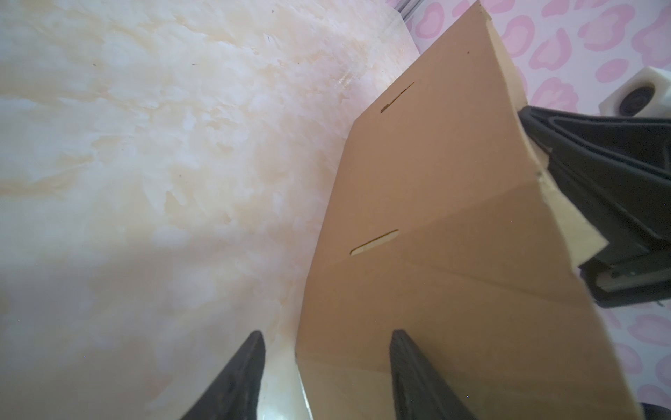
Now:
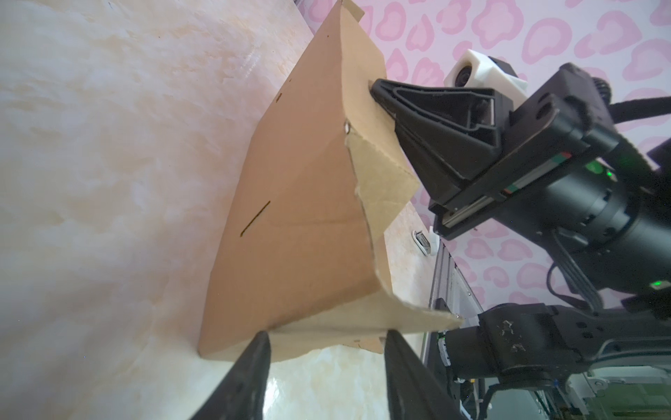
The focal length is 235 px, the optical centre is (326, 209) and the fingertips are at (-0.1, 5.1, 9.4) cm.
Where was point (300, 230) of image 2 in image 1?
[458, 284]
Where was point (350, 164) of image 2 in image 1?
[554, 228]
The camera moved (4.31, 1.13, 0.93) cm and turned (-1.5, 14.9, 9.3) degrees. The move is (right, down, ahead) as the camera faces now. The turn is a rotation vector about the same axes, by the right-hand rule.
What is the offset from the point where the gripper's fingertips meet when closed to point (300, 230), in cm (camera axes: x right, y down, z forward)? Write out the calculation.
Same point in image 1: (458, 284)
Lens distortion: small
Without the rotation = (458, 284) rotated by (1.5, -14.9, -9.3) degrees = (394, 255)
Parallax in x = 394 - 300 = 94 px
Pixels from centre = 394 - 326 = 68 px
Depth = (focal length × move right - pixels from centre × move ahead) / parallax = (235 × 4.31 - 68 × 0.93) / 94 = (1012.85 - 63.24) / 94 = 949.61 / 94 = 10.1 cm
Right of the camera = (x - centre x) × depth / focal length = (300 - 326) × 10.1 / 235 = -1.1 cm
Down from the camera = (y - centre y) × depth / focal length = (230 - 209) × 10.1 / 235 = 0.9 cm
Offset = (right, down, depth) - fingertips = (-1.1, 0.9, 10.1) - (-0.1, 5.1, 9.4) = (-1.0, -4.2, 0.7) cm
Between the fingers? no
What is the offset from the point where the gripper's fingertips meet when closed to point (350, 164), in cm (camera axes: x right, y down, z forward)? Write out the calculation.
Same point in image 1: (554, 228)
Lens distortion: small
Without the rotation = (554, 228) rotated by (1.5, -14.9, -9.3) degrees = (457, 193)
Parallax in x = 457 - 350 = 107 px
Pixels from centre = 457 - 326 = 131 px
Depth = (focal length × move right - pixels from centre × move ahead) / parallax = (235 × 4.31 - 131 × 0.93) / 107 = (1012.85 - 121.83) / 107 = 891.02 / 107 = 8.3 cm
Right of the camera = (x - centre x) × depth / focal length = (350 - 326) × 8.3 / 235 = 0.8 cm
Down from the camera = (y - centre y) × depth / focal length = (164 - 209) × 8.3 / 235 = -1.6 cm
Offset = (right, down, depth) - fingertips = (0.8, -1.6, 8.3) - (-0.1, 5.1, 9.4) = (0.9, -6.7, -1.1) cm
Between the fingers? no
